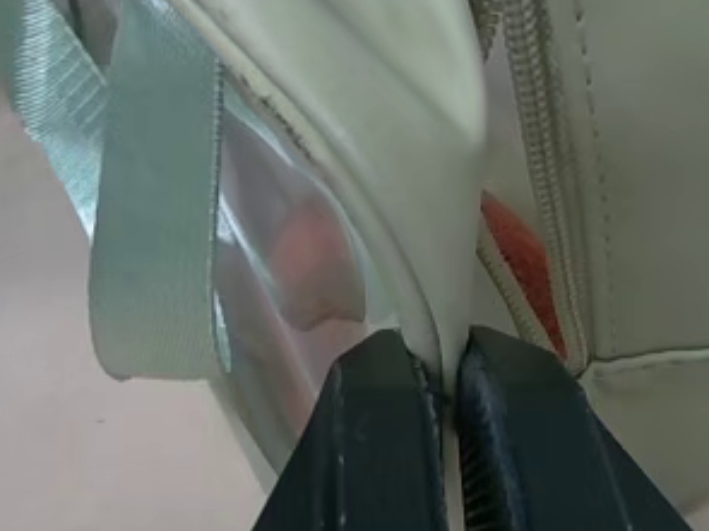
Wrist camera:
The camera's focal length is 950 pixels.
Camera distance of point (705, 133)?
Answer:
~0.117 meters
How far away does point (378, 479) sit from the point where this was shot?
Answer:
~0.070 meters
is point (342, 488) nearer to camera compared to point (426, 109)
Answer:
yep
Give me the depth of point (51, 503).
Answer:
~0.227 meters
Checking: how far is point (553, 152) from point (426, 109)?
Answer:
~0.022 meters
